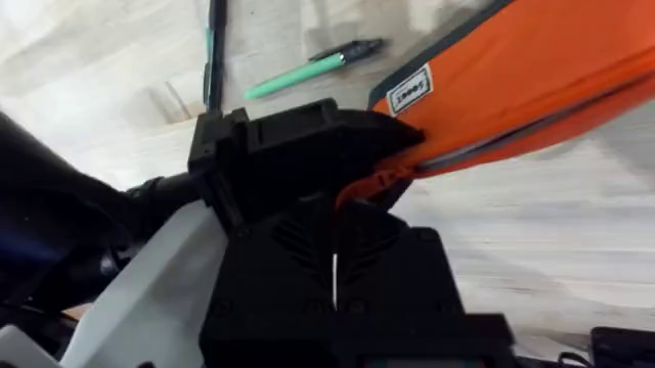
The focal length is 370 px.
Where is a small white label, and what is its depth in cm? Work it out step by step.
Position in the image: (410, 92)
Edge pixels: (388, 107), (431, 74)
Apparent span = √((431 - 388)² + (107 - 74)²) = 54 px
True span ≈ 3.6 cm
Depth = focal length · true span / apparent span = 370 · 3.6 / 54 = 24.7 cm
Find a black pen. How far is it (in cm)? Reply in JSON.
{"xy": [214, 51], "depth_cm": 33.7}
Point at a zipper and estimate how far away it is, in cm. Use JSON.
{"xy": [364, 186], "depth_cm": 20.6}
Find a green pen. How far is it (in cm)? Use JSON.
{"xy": [302, 71], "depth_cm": 30.9}
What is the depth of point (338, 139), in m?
0.189
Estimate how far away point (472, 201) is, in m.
0.327
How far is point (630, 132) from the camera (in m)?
0.244
